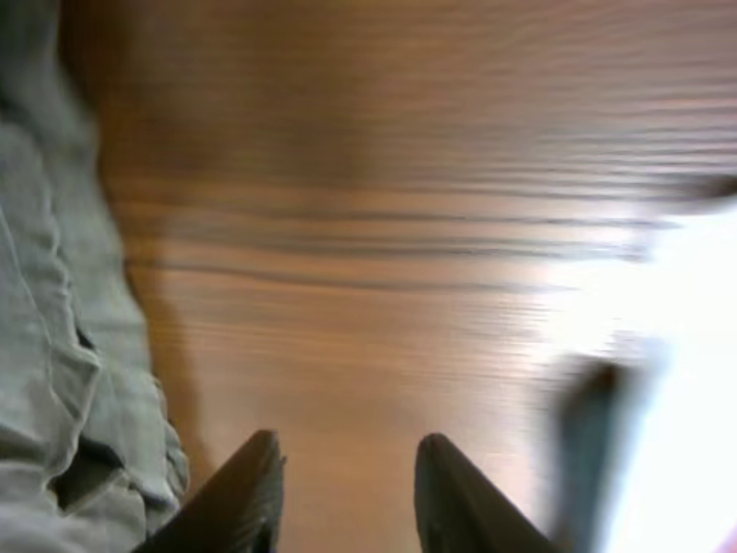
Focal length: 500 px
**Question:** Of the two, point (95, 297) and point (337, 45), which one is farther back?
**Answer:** point (95, 297)

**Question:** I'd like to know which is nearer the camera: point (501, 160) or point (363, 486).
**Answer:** point (501, 160)

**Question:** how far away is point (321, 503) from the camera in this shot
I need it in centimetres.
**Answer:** 19.1

